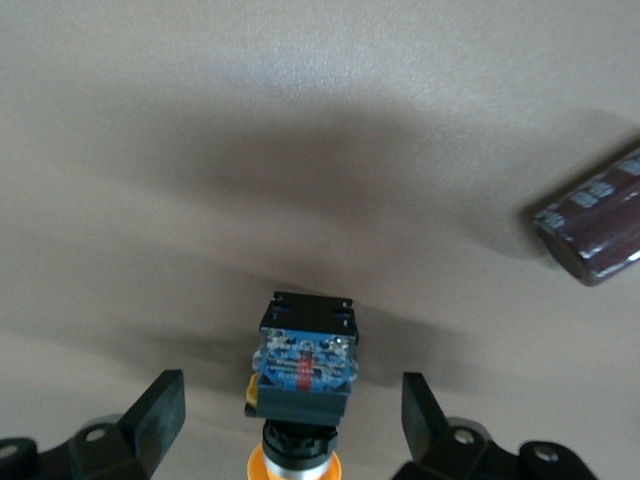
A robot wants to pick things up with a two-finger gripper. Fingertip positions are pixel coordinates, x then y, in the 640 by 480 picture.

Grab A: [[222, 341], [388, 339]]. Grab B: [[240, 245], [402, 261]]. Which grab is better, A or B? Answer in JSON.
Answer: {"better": "A", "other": "misses"}

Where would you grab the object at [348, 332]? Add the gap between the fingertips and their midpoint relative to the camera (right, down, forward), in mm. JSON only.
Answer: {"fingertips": [[233, 334], [380, 356]], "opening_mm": 59, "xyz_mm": [-6, 42, 155]}

